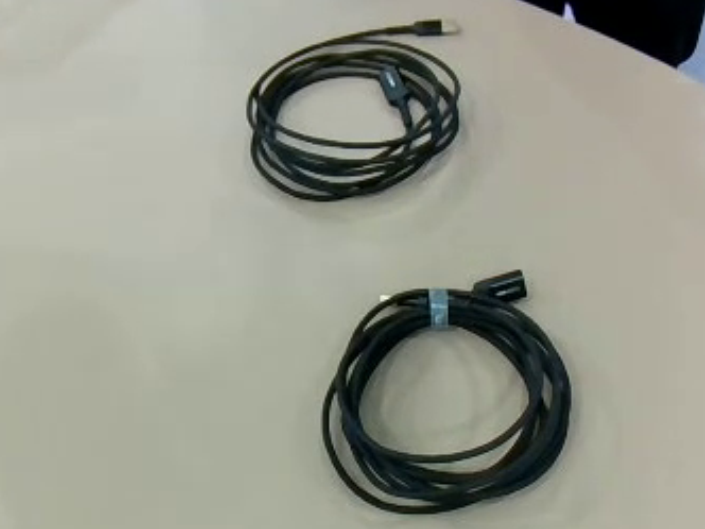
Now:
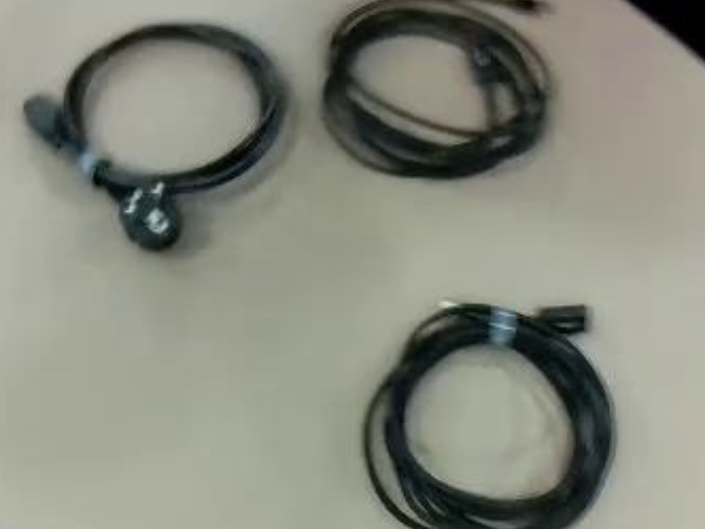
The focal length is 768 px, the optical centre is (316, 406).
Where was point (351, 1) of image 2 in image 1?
[263, 60]
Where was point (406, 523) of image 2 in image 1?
[375, 504]
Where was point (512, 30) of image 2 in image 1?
[419, 51]
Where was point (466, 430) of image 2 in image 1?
[426, 409]
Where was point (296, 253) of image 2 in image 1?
[245, 286]
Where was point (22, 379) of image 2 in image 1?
[16, 444]
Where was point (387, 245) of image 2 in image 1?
[327, 261]
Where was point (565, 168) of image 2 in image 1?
[485, 157]
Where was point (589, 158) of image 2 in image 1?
[506, 143]
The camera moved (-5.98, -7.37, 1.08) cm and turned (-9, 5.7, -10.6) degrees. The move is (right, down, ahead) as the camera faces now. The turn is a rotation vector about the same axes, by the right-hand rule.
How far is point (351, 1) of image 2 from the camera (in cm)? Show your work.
Match in image 1: (263, 60)
Lens distortion: too large to triangulate
Depth ≈ 51.7 cm
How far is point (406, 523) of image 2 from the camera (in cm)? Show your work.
Match in image 1: (375, 504)
Lens distortion: small
With the camera's turn undone = (375, 504) rotated by (9, -5.7, 10.6) degrees = (291, 385)
Parallax in y = 385 - 523 = -138 px
Pixels from centre = 385 - 406 = -21 px
Depth = (focal length · move down - pixels from centre · move ahead) / parallax = (768 · (-7.37) - (-21) · 1.08) / (-138) = (-5660.16 - (-22.68)) / (-138) = -5637.48 / (-138) = 40.9 cm
